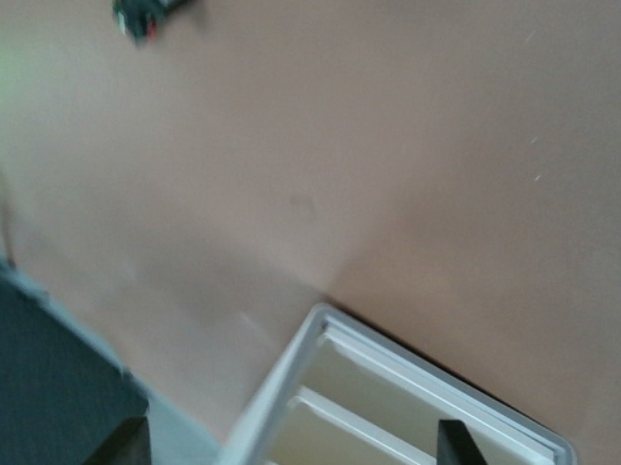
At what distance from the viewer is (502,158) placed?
30.1 cm

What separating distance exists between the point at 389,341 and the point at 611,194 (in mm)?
230

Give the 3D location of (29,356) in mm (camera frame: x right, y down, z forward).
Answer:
(-439, 194, 758)

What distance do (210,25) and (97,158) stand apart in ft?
0.658

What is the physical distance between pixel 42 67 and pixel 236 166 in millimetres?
184

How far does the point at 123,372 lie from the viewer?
2.549 ft

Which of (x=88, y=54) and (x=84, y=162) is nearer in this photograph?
(x=88, y=54)

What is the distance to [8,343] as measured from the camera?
751mm

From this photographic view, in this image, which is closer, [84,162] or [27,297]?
[84,162]

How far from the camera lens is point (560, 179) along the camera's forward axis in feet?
0.961

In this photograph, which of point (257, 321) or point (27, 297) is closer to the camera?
point (257, 321)

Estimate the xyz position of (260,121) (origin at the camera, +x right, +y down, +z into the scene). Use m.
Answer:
(-0.035, -0.080, 0.357)

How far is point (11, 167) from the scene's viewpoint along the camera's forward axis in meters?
0.528

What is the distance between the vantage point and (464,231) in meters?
0.345

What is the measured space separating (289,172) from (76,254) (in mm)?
347

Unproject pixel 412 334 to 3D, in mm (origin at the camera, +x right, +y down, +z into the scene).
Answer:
(94, 94, 440)

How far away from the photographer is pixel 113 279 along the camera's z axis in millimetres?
593

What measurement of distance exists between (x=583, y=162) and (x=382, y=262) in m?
0.167

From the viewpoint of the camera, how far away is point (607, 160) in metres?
0.274

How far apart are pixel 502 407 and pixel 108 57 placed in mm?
451

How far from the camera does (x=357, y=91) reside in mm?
312

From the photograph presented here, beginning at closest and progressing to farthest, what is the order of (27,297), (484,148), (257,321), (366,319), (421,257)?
(484,148) → (421,257) → (366,319) → (257,321) → (27,297)

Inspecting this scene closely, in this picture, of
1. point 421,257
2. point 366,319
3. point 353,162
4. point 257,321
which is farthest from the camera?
point 257,321
